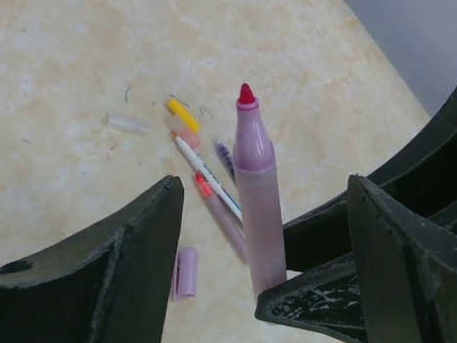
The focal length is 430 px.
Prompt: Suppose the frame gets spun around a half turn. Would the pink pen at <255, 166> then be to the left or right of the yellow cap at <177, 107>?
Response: Left

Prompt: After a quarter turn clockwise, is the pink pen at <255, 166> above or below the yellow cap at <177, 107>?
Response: Below

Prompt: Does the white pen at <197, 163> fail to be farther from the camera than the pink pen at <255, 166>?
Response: No

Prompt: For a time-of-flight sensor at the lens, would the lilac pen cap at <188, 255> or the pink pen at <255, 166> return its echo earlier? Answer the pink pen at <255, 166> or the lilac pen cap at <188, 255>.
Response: The pink pen

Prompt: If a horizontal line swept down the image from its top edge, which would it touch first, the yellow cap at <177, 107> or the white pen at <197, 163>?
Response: The yellow cap

